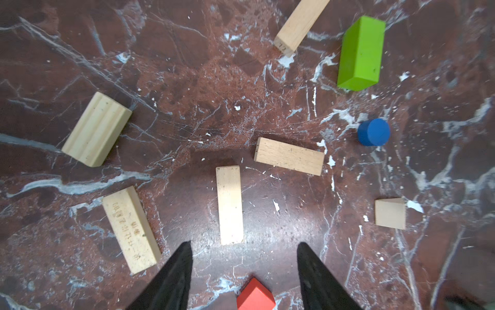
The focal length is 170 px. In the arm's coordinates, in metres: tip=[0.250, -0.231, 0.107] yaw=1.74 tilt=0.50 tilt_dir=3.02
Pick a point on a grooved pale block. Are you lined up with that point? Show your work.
Grooved pale block: pixel (102, 122)
Where the gripper would land: (232, 208)
Offset right in the picture ≈ -0.121 m
Offset up in the picture ≈ 0.082 m
Picture right, in the arm's axes = (cos(yaw), sin(yaw)) = (cos(1.74), sin(1.74)) = (-0.168, 0.986)
Picture up, in the arm's axes = (-sin(yaw), cos(yaw)) = (-0.986, -0.168)
Move = offset right × picture right + offset up × picture up = -0.121 × (-0.168, 0.986) + 0.082 × (-0.986, -0.168) = (-0.061, -0.133) m
Goal = tip + move = (0.250, -0.231) + (-0.061, -0.133) = (0.189, -0.364) m
Length of the move = √((-0.061)² + (-0.133)²) = 0.146 m
Lined up (within 0.02 m)? 0.146 ≥ 0.02, so no
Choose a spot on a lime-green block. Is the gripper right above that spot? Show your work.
Lime-green block: pixel (360, 65)
Where the gripper would land: (232, 208)
Offset right in the picture ≈ 0.134 m
Offset up in the picture ≈ 0.138 m
Picture right, in the arm's axes = (cos(yaw), sin(yaw)) = (cos(1.74), sin(1.74)) = (-0.168, 0.986)
Picture up, in the arm's axes = (-sin(yaw), cos(yaw)) = (-0.986, -0.168)
Move = offset right × picture right + offset up × picture up = 0.134 × (-0.168, 0.986) + 0.138 × (-0.986, -0.168) = (-0.159, 0.109) m
Goal = tip + move = (0.250, -0.231) + (-0.159, 0.109) = (0.091, -0.122) m
Length of the move = √((-0.159)² + 0.109²) = 0.193 m
Lined up (within 0.02 m)? 0.193 ≥ 0.02, so no
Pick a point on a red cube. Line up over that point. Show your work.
Red cube: pixel (255, 298)
Where the gripper would land: (232, 208)
Offset right in the picture ≈ 0.024 m
Offset up in the picture ≈ -0.091 m
Picture right, in the arm's axes = (cos(yaw), sin(yaw)) = (cos(1.74), sin(1.74)) = (-0.168, 0.986)
Picture up, in the arm's axes = (-sin(yaw), cos(yaw)) = (-0.986, -0.168)
Move = offset right × picture right + offset up × picture up = 0.024 × (-0.168, 0.986) + (-0.091) × (-0.986, -0.168) = (0.086, 0.039) m
Goal = tip + move = (0.250, -0.231) + (0.086, 0.039) = (0.336, -0.192) m
Length of the move = √(0.086² + 0.039²) = 0.094 m
Already lined up (within 0.02 m)? 0.094 ≥ 0.02, so no
